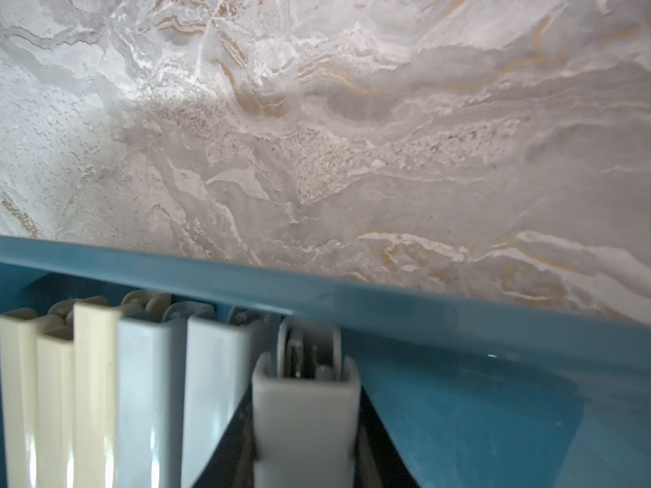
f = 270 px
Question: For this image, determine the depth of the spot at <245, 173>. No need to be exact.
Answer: 0.13 metres

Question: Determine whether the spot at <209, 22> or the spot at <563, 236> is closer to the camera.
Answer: The spot at <563, 236>

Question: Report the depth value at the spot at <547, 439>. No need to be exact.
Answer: 0.10 metres

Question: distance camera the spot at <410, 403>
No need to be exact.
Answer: 0.11 metres

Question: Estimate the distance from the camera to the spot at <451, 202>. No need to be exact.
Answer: 0.11 metres

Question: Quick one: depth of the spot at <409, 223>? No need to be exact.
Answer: 0.11 metres

